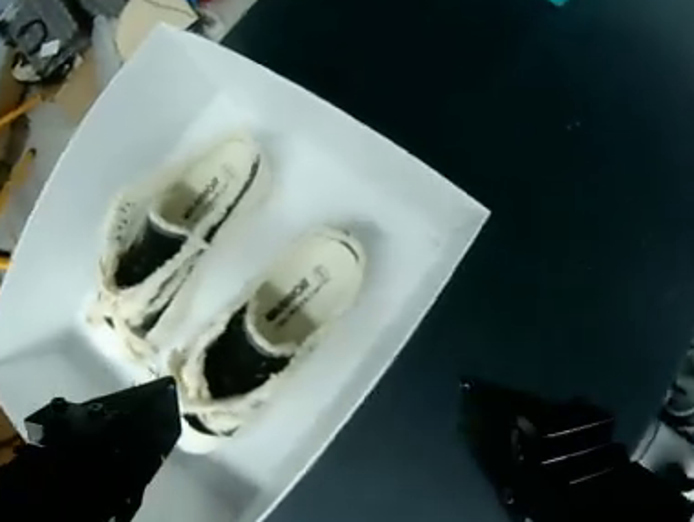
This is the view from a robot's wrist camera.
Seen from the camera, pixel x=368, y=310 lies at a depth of 36.0 centimetres.
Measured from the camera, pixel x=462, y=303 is 35.9 centimetres away.
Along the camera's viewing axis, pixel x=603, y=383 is 34.4 centimetres out.
